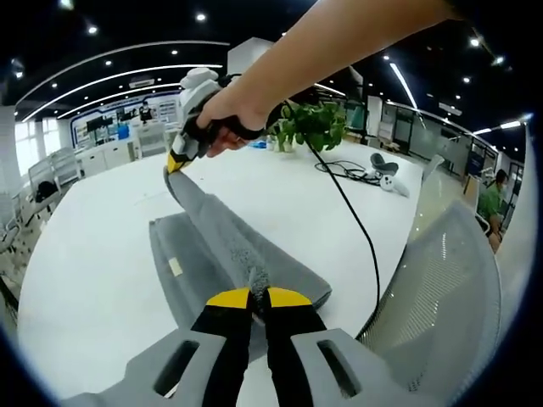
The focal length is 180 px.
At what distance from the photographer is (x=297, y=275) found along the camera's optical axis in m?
0.24

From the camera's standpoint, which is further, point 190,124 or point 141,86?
point 141,86

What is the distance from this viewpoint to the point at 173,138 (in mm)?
2433

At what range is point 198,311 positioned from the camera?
193 mm

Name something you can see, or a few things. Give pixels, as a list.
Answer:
- tabletop [93,263]
- grey towel [222,247]

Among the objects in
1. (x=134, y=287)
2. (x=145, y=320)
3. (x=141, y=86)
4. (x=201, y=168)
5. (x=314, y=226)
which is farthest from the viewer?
(x=141, y=86)

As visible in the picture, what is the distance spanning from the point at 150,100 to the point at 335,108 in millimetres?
6580

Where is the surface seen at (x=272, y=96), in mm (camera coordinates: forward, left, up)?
(189, -7, 133)

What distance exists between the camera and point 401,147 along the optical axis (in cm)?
487.6

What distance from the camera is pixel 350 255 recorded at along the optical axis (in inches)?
11.99

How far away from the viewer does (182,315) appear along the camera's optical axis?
186 mm

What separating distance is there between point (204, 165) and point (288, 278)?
2.087 ft

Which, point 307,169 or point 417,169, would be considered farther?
point 417,169

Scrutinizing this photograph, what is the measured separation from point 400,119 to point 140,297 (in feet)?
24.16

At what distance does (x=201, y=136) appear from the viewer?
0.868ft

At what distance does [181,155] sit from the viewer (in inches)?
11.17

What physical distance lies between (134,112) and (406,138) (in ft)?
31.11

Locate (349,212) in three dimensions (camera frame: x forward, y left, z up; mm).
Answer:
(440, -219, -17)
